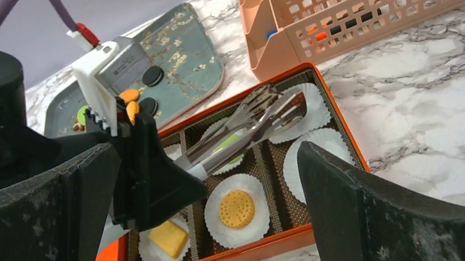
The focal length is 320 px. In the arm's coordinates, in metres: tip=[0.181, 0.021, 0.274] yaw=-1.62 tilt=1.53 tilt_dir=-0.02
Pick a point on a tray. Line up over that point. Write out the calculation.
Tray: at (208, 258)
Spot straight below the gripper: (336, 258)
Gap right in the image: about -0.123 m
Gap up in the image: about 0.005 m
Image right, in the arm's axes = (cos(yaw), sin(yaw)) = (cos(-1.62), sin(-1.62)) = (-0.049, -0.999)
Image up, in the arm's axes = (-sin(yaw), cos(yaw)) = (0.999, -0.049)
Move = gap right * image right + gap up * image up = -0.123 * (-0.049, -0.999) + 0.005 * (0.999, -0.049) = (0.011, 0.123) m
New position = tip + move = (0.181, 0.021) + (0.011, 0.123) = (0.192, 0.144) m
Length of the move = sqrt(0.011^2 + 0.123^2) = 0.123 m
Lined up before the move (within 0.02 m)? 0.123 >= 0.02, so no
